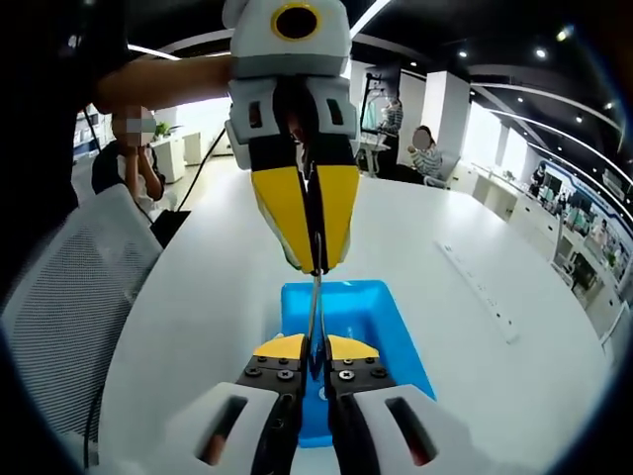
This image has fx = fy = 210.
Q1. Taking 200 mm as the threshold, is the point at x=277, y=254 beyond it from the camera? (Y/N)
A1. Y

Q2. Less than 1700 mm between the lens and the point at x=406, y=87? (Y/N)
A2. N

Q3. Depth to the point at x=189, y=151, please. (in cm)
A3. About 316.6 cm.

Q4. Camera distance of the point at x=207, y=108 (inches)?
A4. Looks like 125.5 in.

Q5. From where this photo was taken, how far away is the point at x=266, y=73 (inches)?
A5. Roughly 4.0 in.

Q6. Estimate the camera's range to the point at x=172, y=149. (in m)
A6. 2.336 m from the camera.

